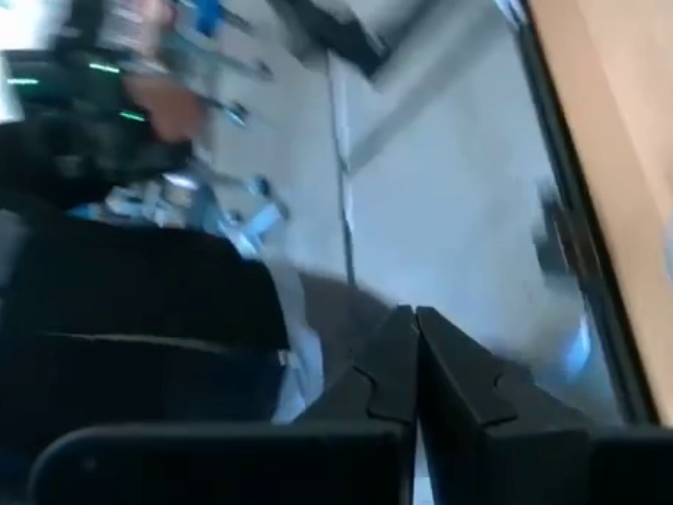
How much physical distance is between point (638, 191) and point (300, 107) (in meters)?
3.07

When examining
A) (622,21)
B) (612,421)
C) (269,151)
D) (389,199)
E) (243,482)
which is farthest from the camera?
(269,151)

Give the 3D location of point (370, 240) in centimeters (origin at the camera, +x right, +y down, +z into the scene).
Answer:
(15.6, -5.7, 215.2)

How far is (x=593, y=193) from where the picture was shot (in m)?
0.41

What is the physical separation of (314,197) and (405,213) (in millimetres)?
961

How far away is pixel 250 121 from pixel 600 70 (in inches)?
163.34

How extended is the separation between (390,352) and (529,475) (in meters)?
0.04

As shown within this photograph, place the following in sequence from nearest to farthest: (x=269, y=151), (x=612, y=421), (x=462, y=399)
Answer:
1. (x=462, y=399)
2. (x=612, y=421)
3. (x=269, y=151)

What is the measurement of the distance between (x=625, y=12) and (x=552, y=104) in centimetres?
9.9

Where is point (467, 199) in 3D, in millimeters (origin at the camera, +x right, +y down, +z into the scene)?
(460, -186, 1625)

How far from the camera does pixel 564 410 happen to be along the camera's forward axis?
2.40 inches

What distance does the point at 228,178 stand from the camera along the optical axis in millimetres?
3780

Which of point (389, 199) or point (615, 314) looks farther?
point (389, 199)

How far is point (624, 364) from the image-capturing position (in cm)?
36.1

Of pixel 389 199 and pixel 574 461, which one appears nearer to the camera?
pixel 574 461

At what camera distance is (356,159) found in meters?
2.39

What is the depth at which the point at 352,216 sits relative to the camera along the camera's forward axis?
233.8cm

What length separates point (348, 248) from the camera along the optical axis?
7.524 ft

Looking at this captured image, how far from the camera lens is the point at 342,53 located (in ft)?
2.37

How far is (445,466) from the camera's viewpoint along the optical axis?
7.6 centimetres

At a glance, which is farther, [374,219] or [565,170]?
[374,219]

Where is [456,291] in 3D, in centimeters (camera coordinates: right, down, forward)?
(41.1, 13.2, 159.9)

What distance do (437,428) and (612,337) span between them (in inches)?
14.23
